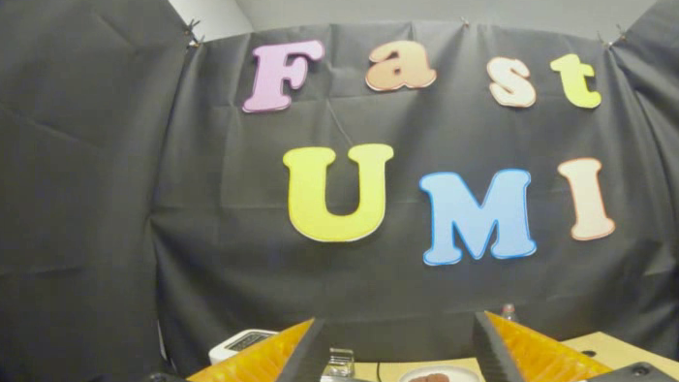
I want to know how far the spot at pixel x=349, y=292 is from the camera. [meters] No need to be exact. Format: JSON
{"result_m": 0.88}

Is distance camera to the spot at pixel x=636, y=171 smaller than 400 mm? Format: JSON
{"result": false}

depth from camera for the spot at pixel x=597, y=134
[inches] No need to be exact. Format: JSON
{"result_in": 32}

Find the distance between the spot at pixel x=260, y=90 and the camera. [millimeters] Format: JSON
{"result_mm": 1068}

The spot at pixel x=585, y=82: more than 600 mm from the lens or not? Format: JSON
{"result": true}

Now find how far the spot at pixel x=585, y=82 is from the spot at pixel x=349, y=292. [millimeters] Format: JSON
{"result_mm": 1258}

